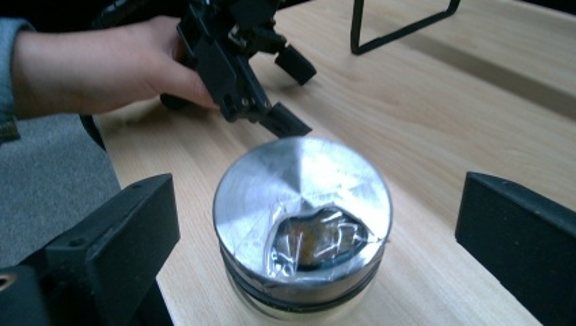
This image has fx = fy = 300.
Query: Between pixel (131,68) and pixel (530,262), what's closest to the camera?
Result: pixel (530,262)
Query: Can you tell if pixel (72,101) is closer to the camera than pixel (26,127)?
Result: yes
Query: Judge whether pixel (470,270) lies more than 28 centimeters away from the camera.
Result: no
Query: Pixel (72,101) from pixel (26,224), distance? I need it in centimetres.
Result: 101.2 centimeters
Query: Compute the norm of the vector from pixel (470,270) to pixel (26,127). I need it in centimetres.
Result: 176.2 centimeters
Query: Work out how far pixel (26,224) is from the camera's viewpoint. I need it in centimetres.
Result: 95.4 centimeters
Query: How far does pixel (393,181) lie from the point of view of this shot? I need it in centimetres.
Result: 22.8 centimeters
